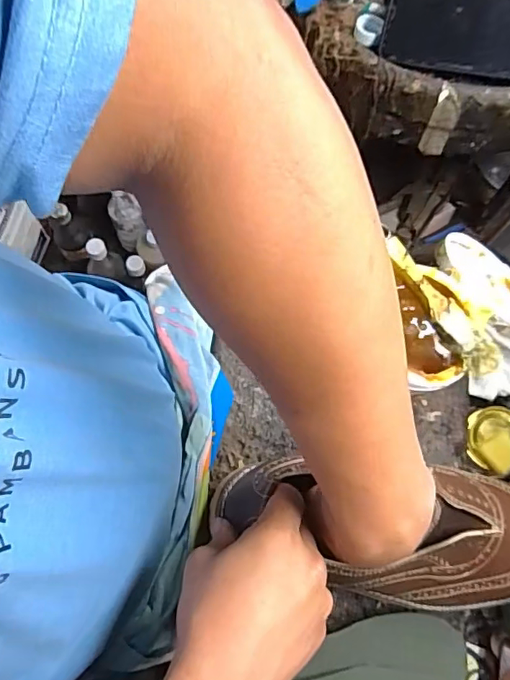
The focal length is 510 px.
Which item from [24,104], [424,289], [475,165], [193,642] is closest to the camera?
[24,104]

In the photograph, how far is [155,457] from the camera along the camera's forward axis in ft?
1.07

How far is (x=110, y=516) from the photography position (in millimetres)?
271

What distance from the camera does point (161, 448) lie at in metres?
0.34

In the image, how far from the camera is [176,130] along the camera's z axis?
167 millimetres

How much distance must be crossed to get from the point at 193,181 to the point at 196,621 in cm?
20.9

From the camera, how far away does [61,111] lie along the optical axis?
0.472ft

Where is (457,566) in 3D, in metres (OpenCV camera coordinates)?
(0.143, 0.163, 0.359)

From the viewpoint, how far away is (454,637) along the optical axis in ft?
1.32

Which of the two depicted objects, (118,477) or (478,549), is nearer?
(118,477)

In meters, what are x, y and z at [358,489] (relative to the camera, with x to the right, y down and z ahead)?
(0.050, 0.075, 0.249)

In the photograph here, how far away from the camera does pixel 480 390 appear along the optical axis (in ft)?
2.72

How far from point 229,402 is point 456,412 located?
0.742ft

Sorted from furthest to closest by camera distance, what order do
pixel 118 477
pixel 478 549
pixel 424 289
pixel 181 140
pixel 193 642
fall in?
pixel 424 289, pixel 478 549, pixel 118 477, pixel 193 642, pixel 181 140

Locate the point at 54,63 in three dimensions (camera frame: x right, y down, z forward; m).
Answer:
(-0.051, -0.069, 0.136)

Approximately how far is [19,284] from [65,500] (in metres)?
0.11

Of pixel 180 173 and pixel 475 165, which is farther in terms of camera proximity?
pixel 475 165

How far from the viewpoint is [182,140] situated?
0.17 meters

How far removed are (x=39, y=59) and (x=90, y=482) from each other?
0.19 meters

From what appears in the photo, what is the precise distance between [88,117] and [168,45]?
3.2cm

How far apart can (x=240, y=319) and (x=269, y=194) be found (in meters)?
0.05

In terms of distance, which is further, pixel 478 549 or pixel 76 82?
pixel 478 549

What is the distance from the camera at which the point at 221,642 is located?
0.24m
